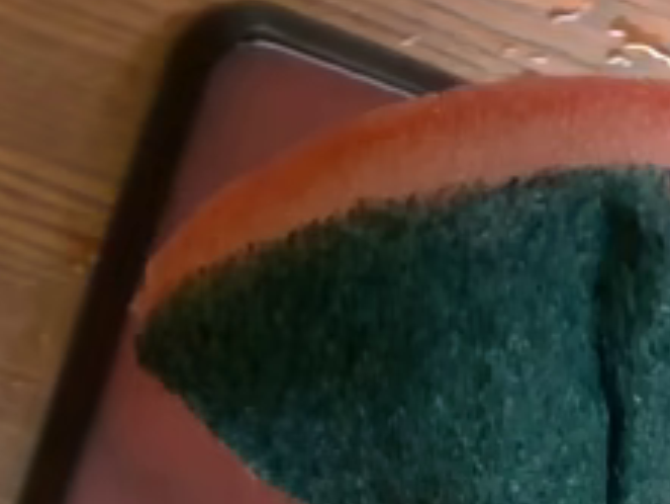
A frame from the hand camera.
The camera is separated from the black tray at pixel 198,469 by 36 centimeters.
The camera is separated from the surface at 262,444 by 8 centimeters.
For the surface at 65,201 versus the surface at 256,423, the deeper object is the surface at 65,201.
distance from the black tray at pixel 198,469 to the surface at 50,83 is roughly 14 centimeters
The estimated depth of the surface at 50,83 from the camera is 35 centimeters.
